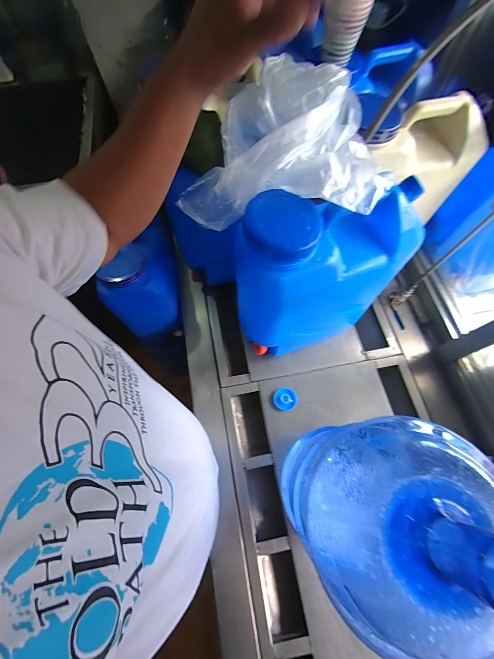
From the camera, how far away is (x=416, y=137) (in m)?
0.570

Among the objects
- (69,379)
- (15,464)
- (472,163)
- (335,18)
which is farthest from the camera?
(472,163)

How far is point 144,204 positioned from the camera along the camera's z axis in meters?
0.331

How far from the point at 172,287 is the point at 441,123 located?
70.9 centimetres

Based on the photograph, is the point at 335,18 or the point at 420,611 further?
the point at 335,18

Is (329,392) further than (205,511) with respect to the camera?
Yes

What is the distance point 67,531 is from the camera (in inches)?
6.77

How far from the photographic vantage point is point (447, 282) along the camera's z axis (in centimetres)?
80.0

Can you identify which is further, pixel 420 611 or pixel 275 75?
pixel 275 75

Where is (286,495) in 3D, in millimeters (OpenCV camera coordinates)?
(84, 354, 573)

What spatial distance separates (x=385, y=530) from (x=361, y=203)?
42.4 cm

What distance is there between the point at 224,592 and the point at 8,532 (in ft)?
1.980

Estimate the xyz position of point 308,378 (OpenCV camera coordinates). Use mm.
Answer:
(164, 134, 732)

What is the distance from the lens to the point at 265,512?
663mm

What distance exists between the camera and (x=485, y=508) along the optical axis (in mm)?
298

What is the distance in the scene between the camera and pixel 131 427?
0.274 metres

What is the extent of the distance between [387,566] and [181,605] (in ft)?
0.776

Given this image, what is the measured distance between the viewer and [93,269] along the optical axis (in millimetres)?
356

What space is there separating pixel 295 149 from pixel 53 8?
3.502 feet

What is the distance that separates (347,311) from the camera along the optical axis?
1.986 feet

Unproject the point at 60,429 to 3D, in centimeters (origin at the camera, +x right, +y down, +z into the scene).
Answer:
(-14.4, 7.8, 20.7)

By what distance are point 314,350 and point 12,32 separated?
1.349 m

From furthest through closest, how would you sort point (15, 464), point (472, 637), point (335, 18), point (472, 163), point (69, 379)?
1. point (472, 163)
2. point (335, 18)
3. point (472, 637)
4. point (69, 379)
5. point (15, 464)
